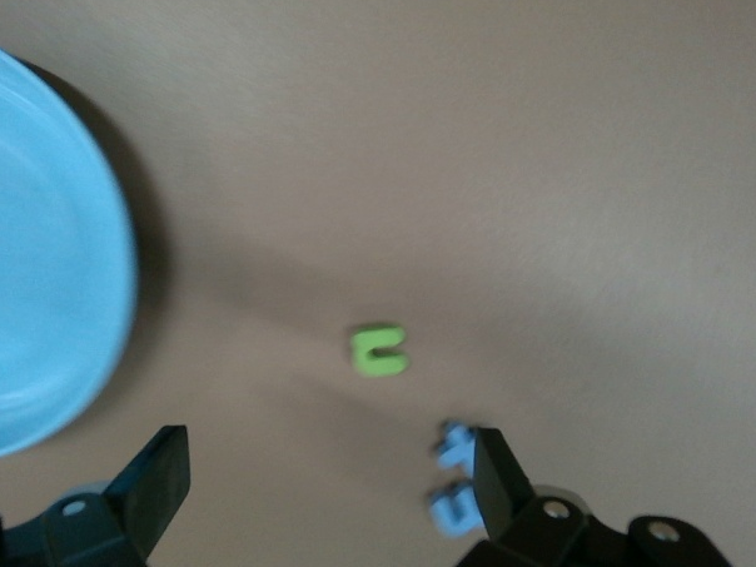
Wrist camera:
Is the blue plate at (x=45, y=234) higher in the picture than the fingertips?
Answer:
Yes
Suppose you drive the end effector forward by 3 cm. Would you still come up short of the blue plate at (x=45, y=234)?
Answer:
Yes
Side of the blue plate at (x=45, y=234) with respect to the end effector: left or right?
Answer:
Left
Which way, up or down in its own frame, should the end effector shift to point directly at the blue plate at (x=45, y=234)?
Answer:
Up
